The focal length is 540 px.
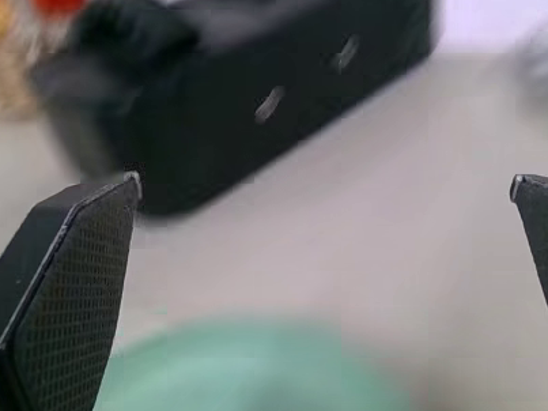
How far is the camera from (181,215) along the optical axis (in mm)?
404

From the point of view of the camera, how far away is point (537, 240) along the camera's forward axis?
98 mm

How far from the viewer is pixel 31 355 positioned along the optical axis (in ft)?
0.20

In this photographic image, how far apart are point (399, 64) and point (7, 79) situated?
43.3cm

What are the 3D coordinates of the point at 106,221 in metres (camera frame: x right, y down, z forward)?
(-0.026, 0.002, 0.083)

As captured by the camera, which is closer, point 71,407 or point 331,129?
point 71,407

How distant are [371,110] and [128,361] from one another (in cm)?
31.0

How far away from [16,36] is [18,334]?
60.3 cm

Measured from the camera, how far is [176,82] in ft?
1.18

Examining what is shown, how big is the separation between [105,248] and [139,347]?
0.22 m

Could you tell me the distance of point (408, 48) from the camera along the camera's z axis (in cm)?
52.7

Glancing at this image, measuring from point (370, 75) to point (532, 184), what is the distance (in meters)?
0.42

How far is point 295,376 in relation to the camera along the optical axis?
0.859 feet

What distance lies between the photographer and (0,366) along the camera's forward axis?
2.24 inches

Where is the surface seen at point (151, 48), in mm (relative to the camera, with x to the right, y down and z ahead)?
(-86, -111, 367)

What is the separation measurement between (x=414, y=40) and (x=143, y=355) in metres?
0.40

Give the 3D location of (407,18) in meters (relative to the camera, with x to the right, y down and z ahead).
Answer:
(0.128, -0.180, 0.509)

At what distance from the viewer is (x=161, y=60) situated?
14.66 inches

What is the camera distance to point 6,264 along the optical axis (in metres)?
0.07
